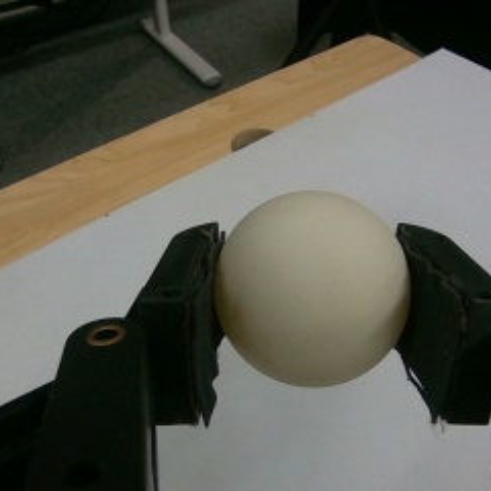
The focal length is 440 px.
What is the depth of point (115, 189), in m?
0.361
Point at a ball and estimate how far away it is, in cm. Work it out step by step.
Location: (297, 332)
Endpoints: (215, 288), (410, 288)
Size in pixels = 410 - 215 = 195 px
Physical size ≈ 3.9 cm
Depth = focal length × physical size / size in pixels = 440 × 3.9 / 195 = 8.8 cm
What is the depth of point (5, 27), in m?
1.689
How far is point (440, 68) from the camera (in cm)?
45.2
